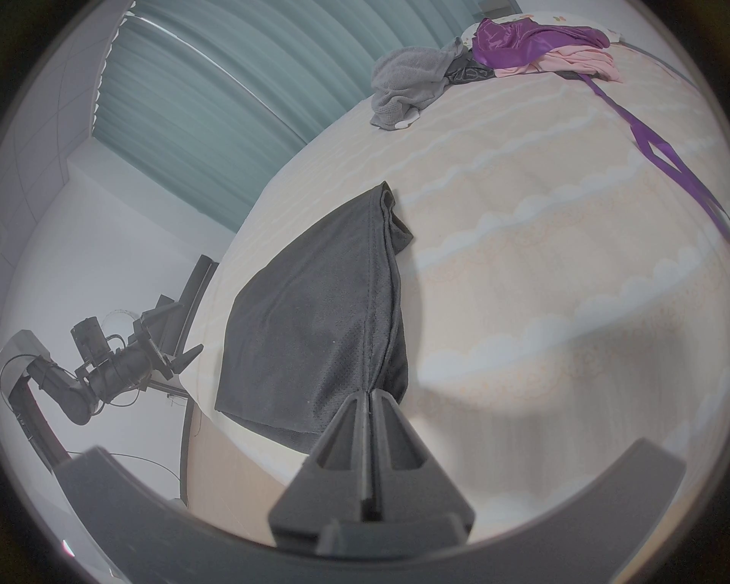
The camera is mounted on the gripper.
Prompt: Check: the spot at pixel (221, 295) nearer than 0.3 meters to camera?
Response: nope

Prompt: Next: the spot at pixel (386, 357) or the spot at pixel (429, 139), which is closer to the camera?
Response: In the comparison between the spot at pixel (386, 357) and the spot at pixel (429, 139), the closer to the camera is the spot at pixel (386, 357).

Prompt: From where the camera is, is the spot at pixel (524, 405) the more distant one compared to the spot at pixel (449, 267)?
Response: nope

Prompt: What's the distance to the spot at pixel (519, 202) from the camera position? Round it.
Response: The distance between the lens and the spot at pixel (519, 202) is 0.11 meters.

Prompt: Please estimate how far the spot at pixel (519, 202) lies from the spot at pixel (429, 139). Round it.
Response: The real-world distance between the spot at pixel (519, 202) and the spot at pixel (429, 139) is approximately 0.17 meters.

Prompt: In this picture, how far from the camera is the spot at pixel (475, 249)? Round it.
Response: The spot at pixel (475, 249) is at a depth of 0.12 meters.

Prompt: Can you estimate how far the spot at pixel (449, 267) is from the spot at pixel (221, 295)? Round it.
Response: The real-world distance between the spot at pixel (221, 295) and the spot at pixel (449, 267) is approximately 0.64 meters.

